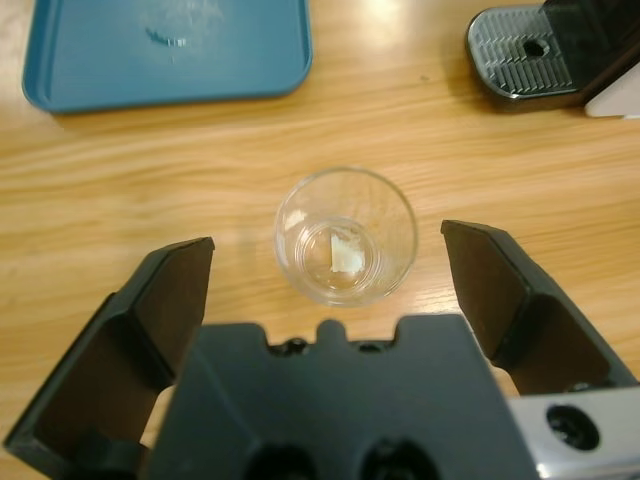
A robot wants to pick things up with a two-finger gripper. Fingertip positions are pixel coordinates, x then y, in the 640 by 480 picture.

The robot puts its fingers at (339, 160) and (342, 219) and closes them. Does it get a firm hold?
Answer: Yes

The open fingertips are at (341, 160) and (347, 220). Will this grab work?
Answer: Yes

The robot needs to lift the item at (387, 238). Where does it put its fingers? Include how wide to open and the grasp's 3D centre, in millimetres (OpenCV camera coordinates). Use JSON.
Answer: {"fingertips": [[270, 215], [309, 230]], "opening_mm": 28, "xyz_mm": [-24, -24, 196]}

